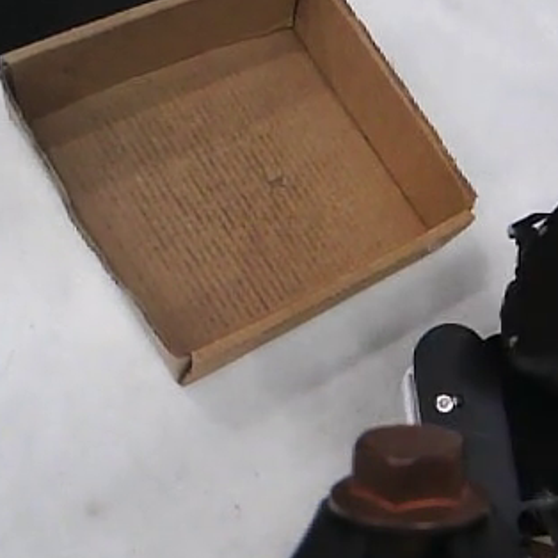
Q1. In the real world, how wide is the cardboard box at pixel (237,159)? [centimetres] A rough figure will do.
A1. Close to 16 cm.

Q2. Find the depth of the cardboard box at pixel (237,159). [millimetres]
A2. Maybe 424 mm.

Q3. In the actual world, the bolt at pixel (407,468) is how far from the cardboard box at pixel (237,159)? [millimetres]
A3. Looks like 342 mm.

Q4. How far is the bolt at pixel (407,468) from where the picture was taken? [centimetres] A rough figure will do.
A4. 10 cm, roughly.

